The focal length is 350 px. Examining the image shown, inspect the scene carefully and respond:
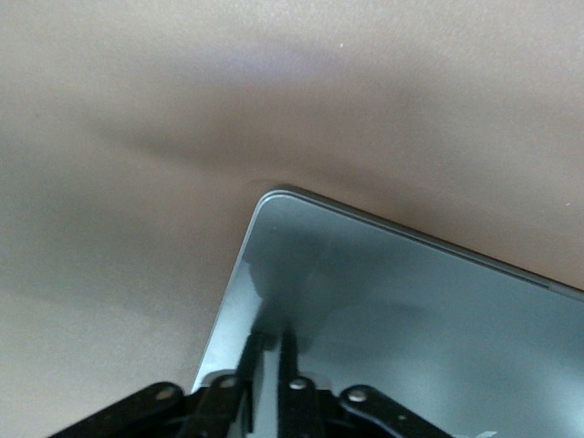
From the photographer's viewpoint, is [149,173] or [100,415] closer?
[100,415]

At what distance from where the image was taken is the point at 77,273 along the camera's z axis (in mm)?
157

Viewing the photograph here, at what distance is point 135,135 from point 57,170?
0.035 meters

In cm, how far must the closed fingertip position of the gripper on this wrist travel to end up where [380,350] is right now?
5.3

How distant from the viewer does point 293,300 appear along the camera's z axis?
158mm

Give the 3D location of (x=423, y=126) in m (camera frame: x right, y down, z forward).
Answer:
(0.046, -0.034, 0.124)

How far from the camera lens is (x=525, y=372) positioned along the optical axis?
179mm

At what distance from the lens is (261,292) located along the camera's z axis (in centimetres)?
15.7

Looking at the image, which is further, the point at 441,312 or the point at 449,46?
the point at 441,312

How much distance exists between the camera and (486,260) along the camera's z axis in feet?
0.495

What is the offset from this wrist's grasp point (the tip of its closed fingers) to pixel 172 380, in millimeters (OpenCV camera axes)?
(-56, 24, 27)

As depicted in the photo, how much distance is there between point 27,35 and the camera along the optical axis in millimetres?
111

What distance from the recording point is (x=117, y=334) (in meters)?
0.175

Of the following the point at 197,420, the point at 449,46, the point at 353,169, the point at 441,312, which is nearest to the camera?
the point at 197,420

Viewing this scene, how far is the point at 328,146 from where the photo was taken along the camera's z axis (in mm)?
128

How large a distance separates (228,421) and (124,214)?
0.299 ft

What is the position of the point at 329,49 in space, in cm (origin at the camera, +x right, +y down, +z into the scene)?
(1.1, -5.5, 11.3)

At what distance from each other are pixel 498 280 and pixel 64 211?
0.184 m

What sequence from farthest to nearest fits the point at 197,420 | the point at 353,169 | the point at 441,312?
the point at 441,312 → the point at 353,169 → the point at 197,420

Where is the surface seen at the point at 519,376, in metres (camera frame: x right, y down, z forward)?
(0.116, 0.079, 0.180)

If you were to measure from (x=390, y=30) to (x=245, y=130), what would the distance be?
0.057 m

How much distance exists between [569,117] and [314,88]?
9.0cm

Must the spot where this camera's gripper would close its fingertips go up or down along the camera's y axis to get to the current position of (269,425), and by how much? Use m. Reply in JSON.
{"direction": "down", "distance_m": 0.054}

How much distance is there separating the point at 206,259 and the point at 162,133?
0.055m

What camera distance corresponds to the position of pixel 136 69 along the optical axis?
0.116m

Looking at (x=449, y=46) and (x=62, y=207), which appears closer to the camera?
(x=449, y=46)

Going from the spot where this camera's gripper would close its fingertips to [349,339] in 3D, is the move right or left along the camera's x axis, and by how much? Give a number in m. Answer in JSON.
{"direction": "right", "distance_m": 0.036}
